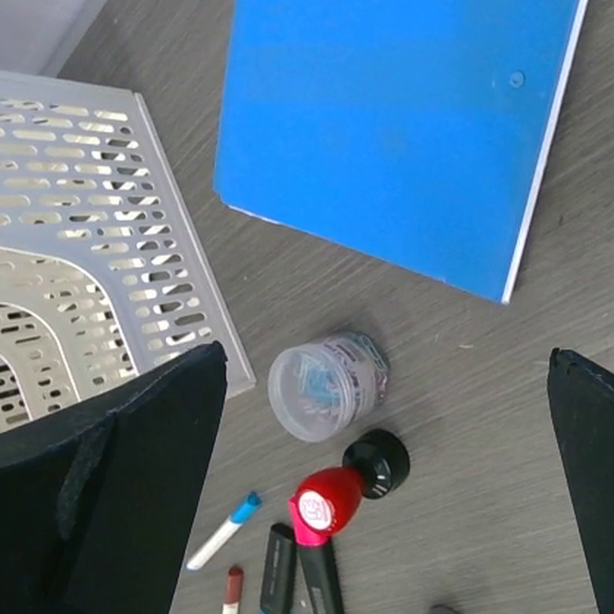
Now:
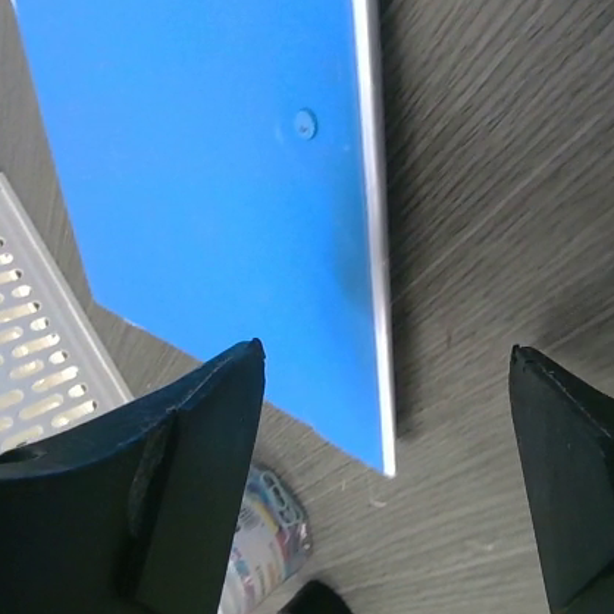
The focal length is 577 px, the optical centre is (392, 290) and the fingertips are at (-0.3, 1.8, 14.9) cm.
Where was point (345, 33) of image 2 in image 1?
[565, 23]
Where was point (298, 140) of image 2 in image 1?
[504, 89]
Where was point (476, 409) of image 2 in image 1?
[569, 263]
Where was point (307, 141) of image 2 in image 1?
[512, 90]
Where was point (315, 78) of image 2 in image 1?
[531, 51]
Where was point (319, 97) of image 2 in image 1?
[531, 63]
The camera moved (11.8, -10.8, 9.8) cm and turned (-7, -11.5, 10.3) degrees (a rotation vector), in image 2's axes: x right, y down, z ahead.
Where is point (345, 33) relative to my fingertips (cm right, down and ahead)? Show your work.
Match in image 1: (565, 23)
Lens distortion: small
With the camera's turn undone = (565, 23) rotated by (7, 11.5, -10.3) degrees = (652, -138)
Disparity in x = 652 - 345 = 307 px
Pixels from centre = 652 - 392 = 260 px
Depth = (focal length * move right - pixels from centre * move ahead) / disparity = (577 * 11.8 - 260 * 9.8) / 307 = (6808.6 - 2548) / 307 = 4260.6 / 307 = 13.9 cm
Right of the camera = (x - centre x) * depth / focal length = (345 - 392) * 13.9 / 577 = -1.1 cm
Down from the camera = (y - centre y) * depth / focal length = (33 - 290) * 13.9 / 577 = -6.2 cm
From the fingertips = (right, down, depth) - fingertips = (-1.1, -6.2, 13.9) - (-0.3, 1.8, 14.9) = (-0.8, -8.0, -1.0) cm
Is that point where the fingertips would close? no
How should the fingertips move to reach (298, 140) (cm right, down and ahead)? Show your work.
Match in image 1: (504, 89)
Lens distortion: small
With the camera's turn undone = (504, 89) rotated by (7, 11.5, -10.3) degrees = (590, -39)
Disparity in x = 590 - 298 = 292 px
Pixels from centre = 590 - 392 = 198 px
Depth = (focal length * move right - pixels from centre * move ahead) / disparity = (577 * 11.8 - 198 * 9.8) / 292 = (6808.6 - 1940.4) / 292 = 4868.2 / 292 = 16.7 cm
Right of the camera = (x - centre x) * depth / focal length = (298 - 392) * 16.7 / 577 = -2.7 cm
Down from the camera = (y - centre y) * depth / focal length = (140 - 290) * 16.7 / 577 = -4.3 cm
From the fingertips = (right, down, depth) - fingertips = (-2.7, -4.3, 16.7) - (-0.3, 1.8, 14.9) = (-2.4, -6.1, 1.8) cm
Is that point where the fingertips would close? no
